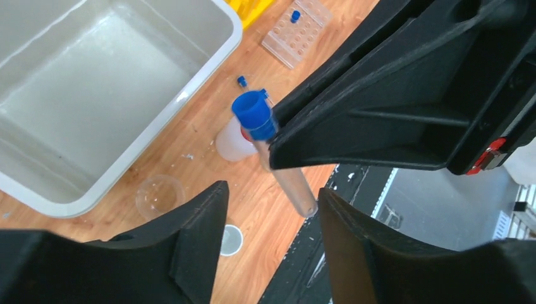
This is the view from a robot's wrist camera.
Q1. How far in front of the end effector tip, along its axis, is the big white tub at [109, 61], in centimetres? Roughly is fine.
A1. 27 centimetres

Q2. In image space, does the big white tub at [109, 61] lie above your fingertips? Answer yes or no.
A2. Yes

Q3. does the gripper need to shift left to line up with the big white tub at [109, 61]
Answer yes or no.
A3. Yes

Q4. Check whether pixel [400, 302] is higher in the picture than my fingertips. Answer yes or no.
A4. No

